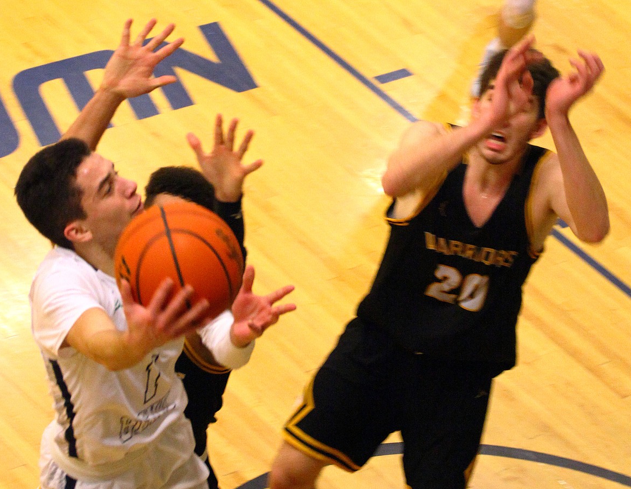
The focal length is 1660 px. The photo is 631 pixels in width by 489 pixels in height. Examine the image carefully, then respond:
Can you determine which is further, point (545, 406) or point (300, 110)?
point (300, 110)

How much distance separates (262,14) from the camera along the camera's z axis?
1398 centimetres

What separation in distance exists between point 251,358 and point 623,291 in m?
2.77

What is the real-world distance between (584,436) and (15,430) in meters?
2.98

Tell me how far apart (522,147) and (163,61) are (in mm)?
6826

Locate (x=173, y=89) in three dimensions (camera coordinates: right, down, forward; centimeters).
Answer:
(-105, -114, 1227)

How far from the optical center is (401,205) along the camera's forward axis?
249 inches

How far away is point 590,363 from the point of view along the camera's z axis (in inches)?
379

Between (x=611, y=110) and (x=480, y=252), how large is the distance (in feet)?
24.5

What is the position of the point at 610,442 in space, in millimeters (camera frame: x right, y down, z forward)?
(1563, 1047, 8797)

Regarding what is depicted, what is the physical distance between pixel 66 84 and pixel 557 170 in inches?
258

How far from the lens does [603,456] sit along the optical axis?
8625mm

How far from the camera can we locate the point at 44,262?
522 centimetres

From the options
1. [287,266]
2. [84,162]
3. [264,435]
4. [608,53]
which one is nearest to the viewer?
[84,162]

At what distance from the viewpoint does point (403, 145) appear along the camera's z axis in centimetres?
598

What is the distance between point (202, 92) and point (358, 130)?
1.19m

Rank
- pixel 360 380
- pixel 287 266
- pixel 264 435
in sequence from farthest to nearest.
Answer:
1. pixel 287 266
2. pixel 264 435
3. pixel 360 380

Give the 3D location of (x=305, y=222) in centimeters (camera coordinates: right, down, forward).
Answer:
(-6, -14, 1070)

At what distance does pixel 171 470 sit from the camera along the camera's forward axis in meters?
5.96

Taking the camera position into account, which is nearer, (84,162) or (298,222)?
(84,162)

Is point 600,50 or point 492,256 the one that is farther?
point 600,50

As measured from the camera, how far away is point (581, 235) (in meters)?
5.92

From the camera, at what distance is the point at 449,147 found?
5582 millimetres
